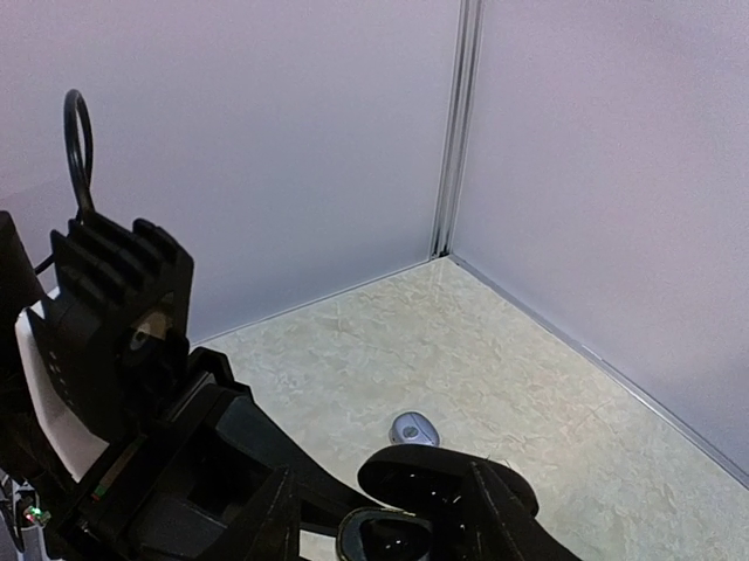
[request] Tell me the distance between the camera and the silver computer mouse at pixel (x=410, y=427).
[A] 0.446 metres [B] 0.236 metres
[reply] A
